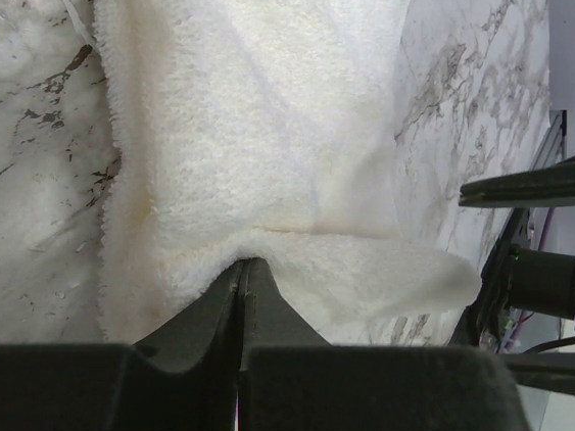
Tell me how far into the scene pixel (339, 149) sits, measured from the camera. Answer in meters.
about 0.184 metres

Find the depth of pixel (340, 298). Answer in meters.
about 0.164 metres

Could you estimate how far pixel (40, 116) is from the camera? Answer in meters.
about 0.102 metres

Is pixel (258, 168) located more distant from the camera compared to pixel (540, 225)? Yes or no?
no

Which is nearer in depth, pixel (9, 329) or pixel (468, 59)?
pixel (9, 329)

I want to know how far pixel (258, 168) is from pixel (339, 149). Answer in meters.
about 0.062 metres

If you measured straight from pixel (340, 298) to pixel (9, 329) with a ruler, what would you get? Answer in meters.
about 0.106 metres

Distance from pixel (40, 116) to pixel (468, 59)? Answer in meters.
about 0.315 metres

